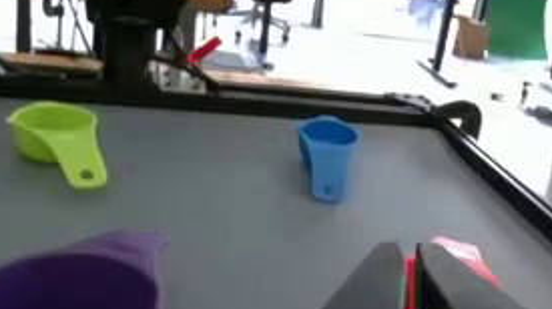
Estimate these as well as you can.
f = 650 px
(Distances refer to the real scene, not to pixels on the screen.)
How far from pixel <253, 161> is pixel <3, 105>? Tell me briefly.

Just about 10.1 in.

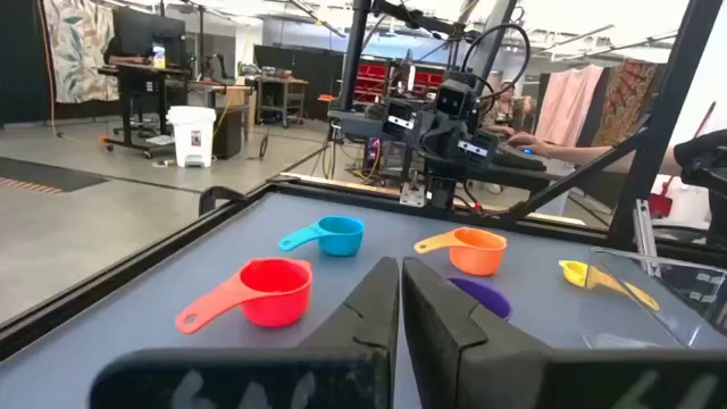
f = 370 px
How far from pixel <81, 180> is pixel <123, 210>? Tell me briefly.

Just about 38.1 in.

